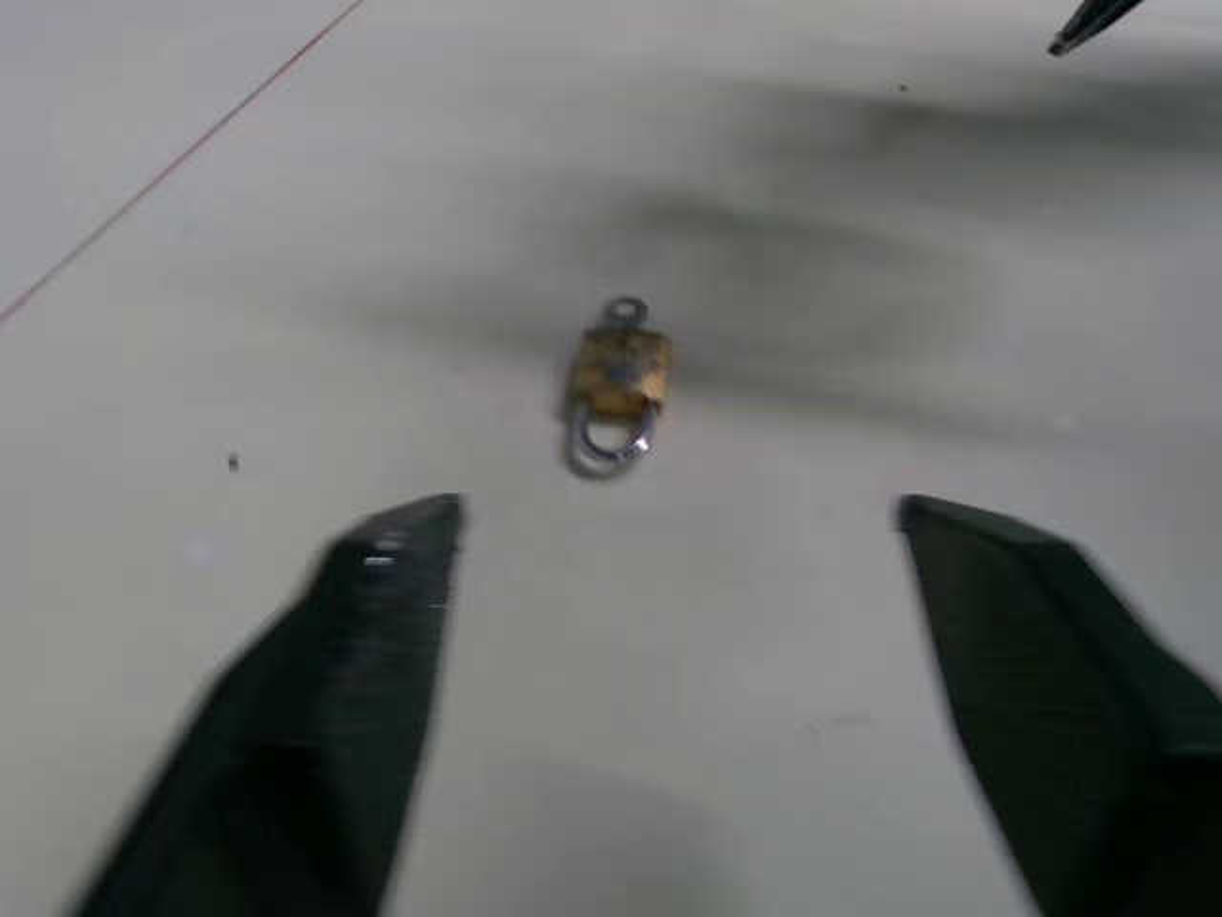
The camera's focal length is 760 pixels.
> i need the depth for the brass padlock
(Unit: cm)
18.9 centimeters
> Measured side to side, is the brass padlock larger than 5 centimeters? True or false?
false
